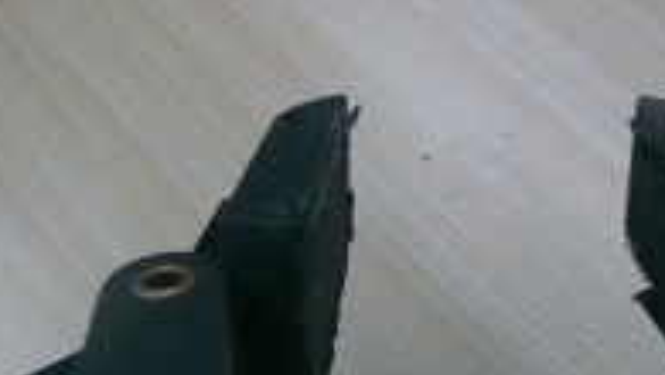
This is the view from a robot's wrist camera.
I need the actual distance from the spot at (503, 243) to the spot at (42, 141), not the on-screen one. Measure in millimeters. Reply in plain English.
The direct distance between the spot at (503, 243) and the spot at (42, 141) works out to 112 millimeters.
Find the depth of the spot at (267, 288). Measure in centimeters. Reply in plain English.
The spot at (267, 288) lies at roughly 7.4 centimeters from the camera.
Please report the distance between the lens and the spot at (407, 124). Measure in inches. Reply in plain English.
The spot at (407, 124) lies at roughly 7.2 inches from the camera.
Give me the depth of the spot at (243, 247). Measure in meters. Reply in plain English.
The estimated depth of the spot at (243, 247) from the camera is 0.073 meters.
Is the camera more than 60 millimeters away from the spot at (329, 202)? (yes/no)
Yes
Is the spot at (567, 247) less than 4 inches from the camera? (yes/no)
No
